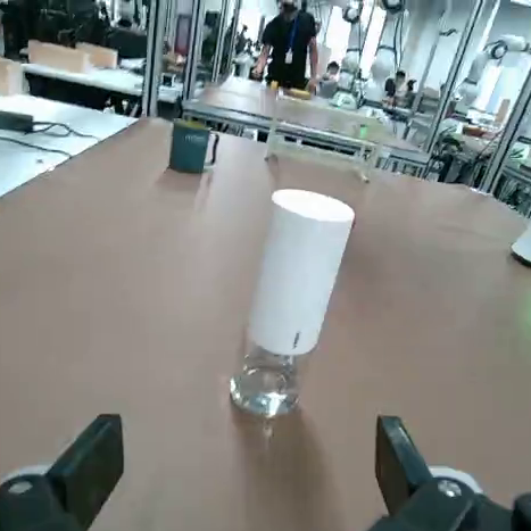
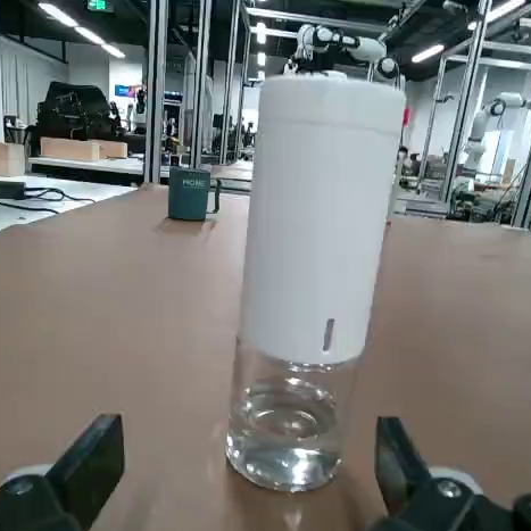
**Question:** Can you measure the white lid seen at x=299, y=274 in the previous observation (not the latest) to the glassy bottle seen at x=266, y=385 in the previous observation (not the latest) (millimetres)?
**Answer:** 102

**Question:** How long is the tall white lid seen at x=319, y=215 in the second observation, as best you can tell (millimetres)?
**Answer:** 113

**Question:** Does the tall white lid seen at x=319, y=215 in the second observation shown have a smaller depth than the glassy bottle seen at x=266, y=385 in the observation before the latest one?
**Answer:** Yep.

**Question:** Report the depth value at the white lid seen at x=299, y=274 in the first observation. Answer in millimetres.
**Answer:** 312

